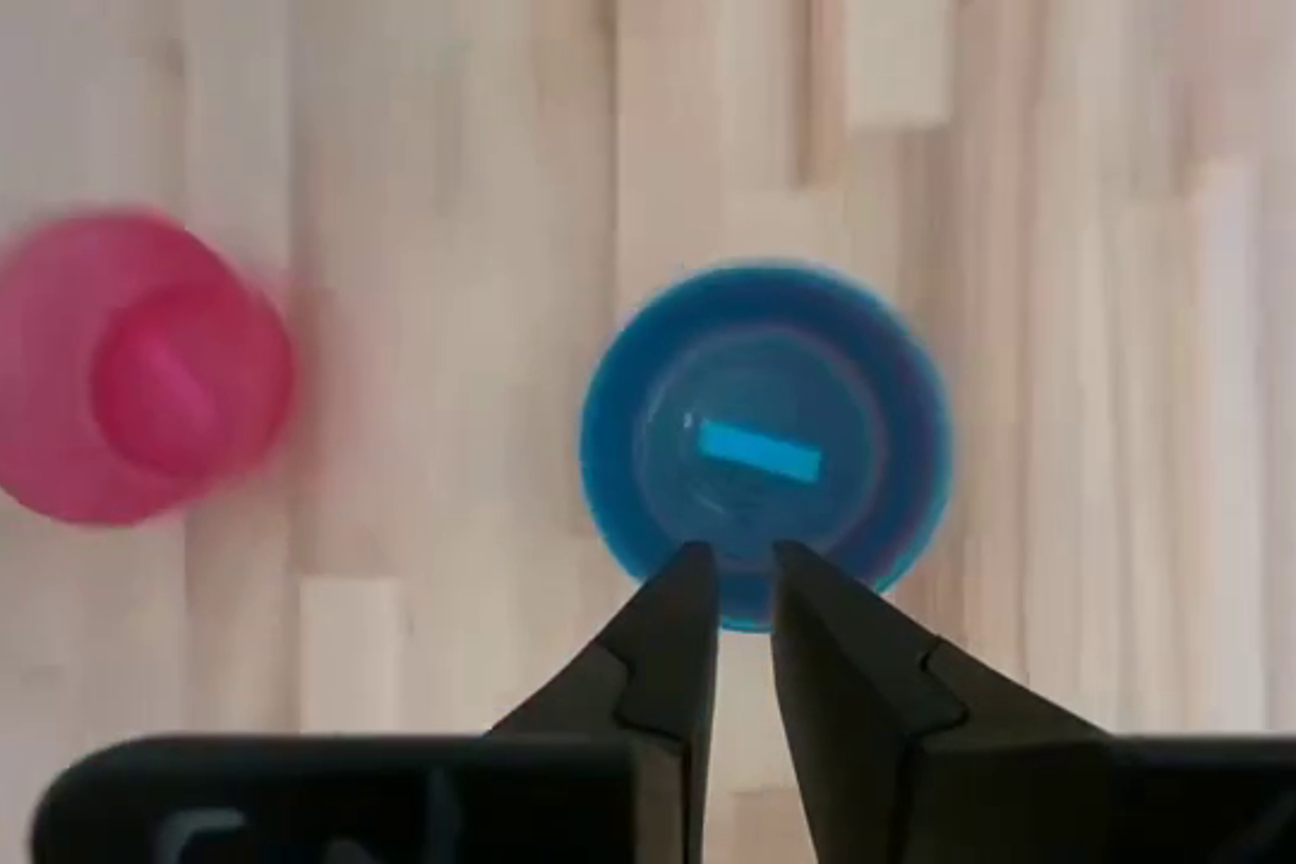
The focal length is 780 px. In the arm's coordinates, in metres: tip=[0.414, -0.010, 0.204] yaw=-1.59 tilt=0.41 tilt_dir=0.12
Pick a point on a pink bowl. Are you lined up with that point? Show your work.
Pink bowl: pixel (121, 368)
Spot straight below the gripper: (737, 510)
Error right in the image ≈ -0.259 m
Error up in the image ≈ 0.057 m
Image right, in the arm's axes = (cos(yaw), sin(yaw)) = (cos(-1.59), sin(-1.59)) = (-0.019, -1.000)
Image up, in the arm's axes = (-sin(yaw), cos(yaw)) = (1.000, -0.019)
Move = error right × image right + error up × image up = -0.259 × (-0.019, -1.000) + 0.057 × (1.000, -0.019) = (0.062, 0.258) m
Goal = tip + move = (0.414, -0.010) + (0.062, 0.258) = (0.476, 0.248) m
Distance to move = √(0.062² + 0.258²) = 0.265 m
Lined up (within 0.02 m)? 0.265 ≥ 0.02, so no
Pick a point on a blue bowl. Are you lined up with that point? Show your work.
Blue bowl: pixel (762, 445)
Spot straight below the gripper: (737, 510)
Error right in the image ≈ 0.009 m
Error up in the image ≈ 0.025 m
Image right, in the arm's axes = (cos(yaw), sin(yaw)) = (cos(-1.59), sin(-1.59)) = (-0.019, -1.000)
Image up, in the arm's axes = (-sin(yaw), cos(yaw)) = (1.000, -0.019)
Move = error right × image right + error up × image up = 0.009 × (-0.019, -1.000) + 0.025 × (1.000, -0.019) = (0.025, -0.009) m
Goal = tip + move = (0.414, -0.010) + (0.025, -0.009) = (0.439, -0.019) m
Distance to move = √(0.025² + (-0.009)²) = 0.027 m
Lined up (within 0.02 m)? 0.027 ≥ 0.02, so no
